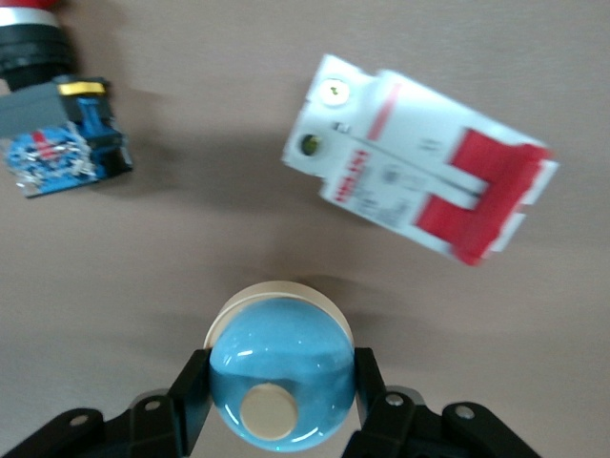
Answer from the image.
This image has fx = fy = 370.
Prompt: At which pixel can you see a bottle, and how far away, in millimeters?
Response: I'd need a view that shows the bottle, and this one doesn't.

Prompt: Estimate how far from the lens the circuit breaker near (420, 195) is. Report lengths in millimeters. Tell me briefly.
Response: The distance from the camera to the circuit breaker near (420, 195) is 94 millimetres.

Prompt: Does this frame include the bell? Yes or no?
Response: yes

